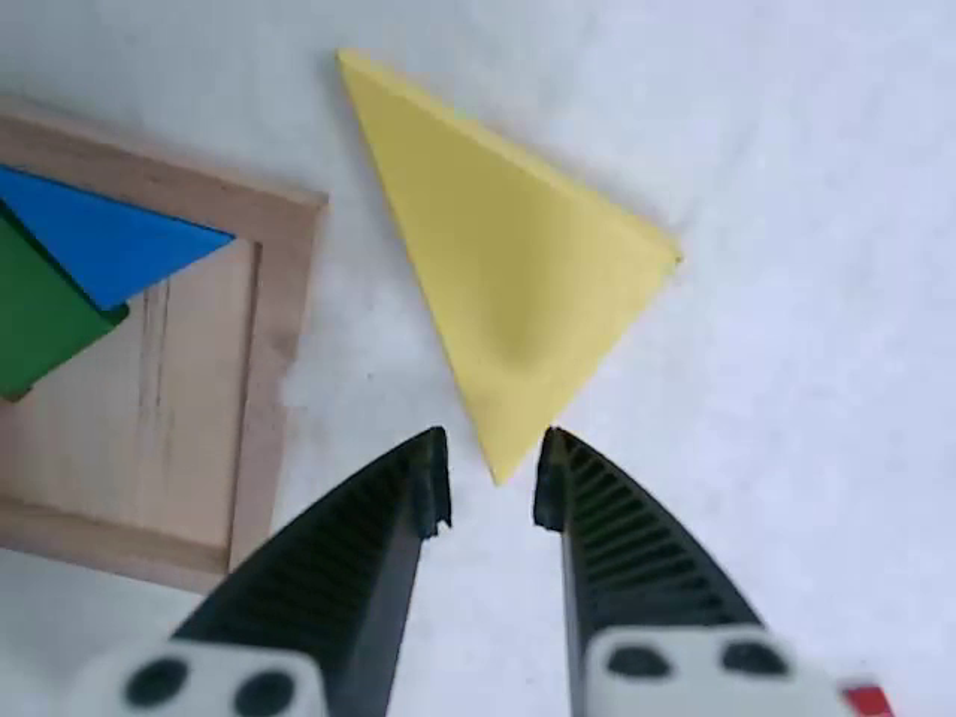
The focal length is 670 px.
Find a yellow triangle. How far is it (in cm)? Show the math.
Pixel: (516, 275)
Edges: (413, 269), (606, 195)
Span in the image = sqrt((606 - 413)**2 + (269 - 195)**2) = 207 px
Actual span ~ 3.9 cm
Distance from the camera = focal length * actual span / span in the image = 670 * 3.9 / 207 = 12.6 cm
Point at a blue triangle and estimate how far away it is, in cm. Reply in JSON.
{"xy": [105, 241], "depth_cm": 12.6}
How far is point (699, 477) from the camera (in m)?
0.156
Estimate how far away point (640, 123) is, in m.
0.116
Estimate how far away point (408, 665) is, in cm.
20.1
